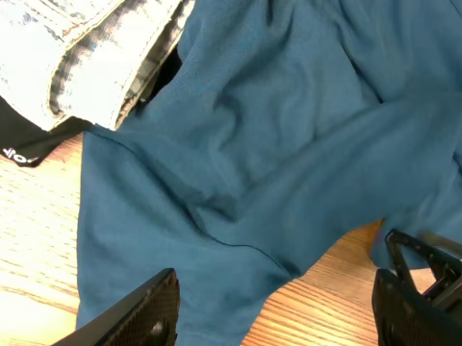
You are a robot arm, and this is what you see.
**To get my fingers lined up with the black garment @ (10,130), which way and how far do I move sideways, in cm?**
19.6 left

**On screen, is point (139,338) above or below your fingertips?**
below

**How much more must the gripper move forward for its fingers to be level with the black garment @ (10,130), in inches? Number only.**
5.8

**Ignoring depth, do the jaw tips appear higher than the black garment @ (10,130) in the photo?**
no

